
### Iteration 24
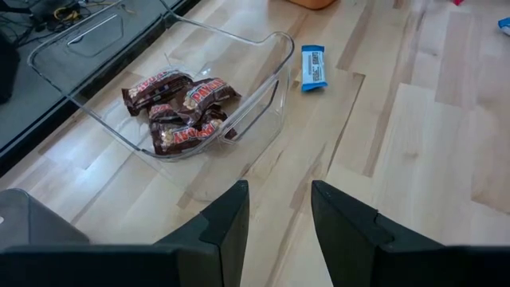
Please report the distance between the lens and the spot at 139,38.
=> ~43.9 cm
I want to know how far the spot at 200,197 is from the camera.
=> ~27.5 cm

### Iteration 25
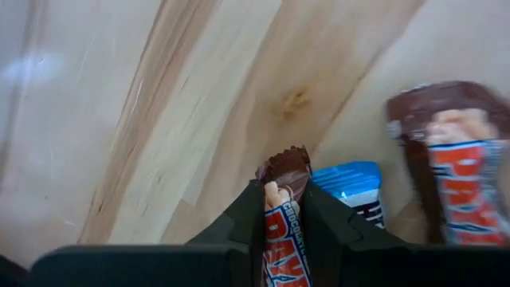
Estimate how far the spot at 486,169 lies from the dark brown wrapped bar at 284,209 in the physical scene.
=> ~6.3 cm
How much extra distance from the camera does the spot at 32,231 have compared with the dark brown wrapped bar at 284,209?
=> ~7.0 cm
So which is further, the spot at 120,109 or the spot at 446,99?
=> the spot at 120,109
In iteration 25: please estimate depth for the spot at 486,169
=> ~7.8 cm

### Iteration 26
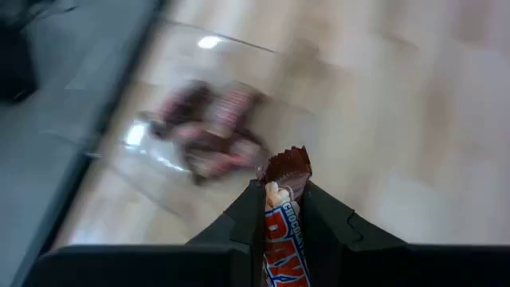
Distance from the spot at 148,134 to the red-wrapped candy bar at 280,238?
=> ~30.9 cm
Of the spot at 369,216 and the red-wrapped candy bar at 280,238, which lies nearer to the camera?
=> the red-wrapped candy bar at 280,238
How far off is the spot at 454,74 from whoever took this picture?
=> ~25.9 cm
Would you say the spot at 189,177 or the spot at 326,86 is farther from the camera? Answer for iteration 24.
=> the spot at 326,86
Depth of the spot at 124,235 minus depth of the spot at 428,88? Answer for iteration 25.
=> ~5.7 cm

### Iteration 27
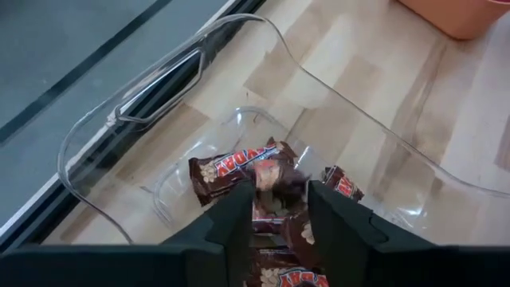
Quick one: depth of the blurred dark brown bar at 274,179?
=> ~20.6 cm
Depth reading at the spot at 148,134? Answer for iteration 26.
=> ~35.0 cm

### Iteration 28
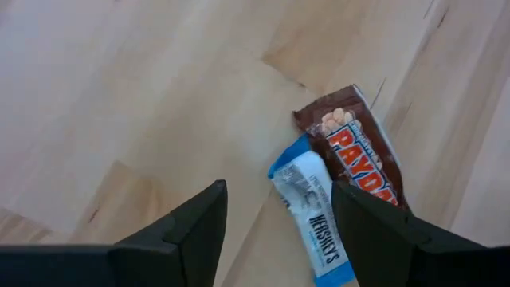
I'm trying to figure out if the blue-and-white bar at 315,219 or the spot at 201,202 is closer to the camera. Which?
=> the spot at 201,202
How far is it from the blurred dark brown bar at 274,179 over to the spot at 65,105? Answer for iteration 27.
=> ~143.8 cm
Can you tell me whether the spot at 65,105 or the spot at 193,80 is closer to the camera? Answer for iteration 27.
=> the spot at 193,80

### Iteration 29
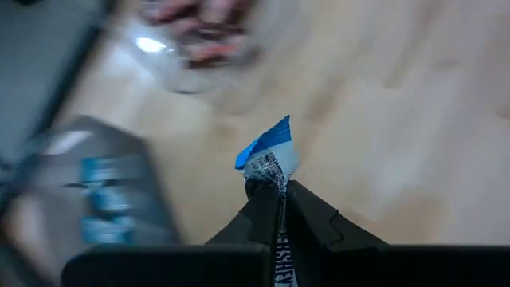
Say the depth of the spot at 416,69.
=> ~25.5 cm
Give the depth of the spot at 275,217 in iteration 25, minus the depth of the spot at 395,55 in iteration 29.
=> -17.5 cm
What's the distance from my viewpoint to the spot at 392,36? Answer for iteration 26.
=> ~29.0 cm
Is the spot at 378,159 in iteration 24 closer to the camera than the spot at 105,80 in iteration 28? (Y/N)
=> N
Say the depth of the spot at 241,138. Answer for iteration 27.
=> ~26.9 cm
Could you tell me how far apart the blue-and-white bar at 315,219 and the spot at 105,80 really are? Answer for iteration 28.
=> ~14.1 cm
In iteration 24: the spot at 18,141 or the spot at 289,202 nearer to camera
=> the spot at 289,202
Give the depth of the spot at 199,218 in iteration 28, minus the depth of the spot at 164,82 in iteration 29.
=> -26.7 cm
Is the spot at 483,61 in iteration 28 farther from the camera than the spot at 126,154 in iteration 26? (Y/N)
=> N
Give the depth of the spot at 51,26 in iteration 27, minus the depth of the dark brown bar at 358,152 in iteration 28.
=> 134.1 cm
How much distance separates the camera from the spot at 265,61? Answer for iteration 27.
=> ~30.7 cm
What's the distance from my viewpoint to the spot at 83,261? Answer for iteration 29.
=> ~3.5 cm
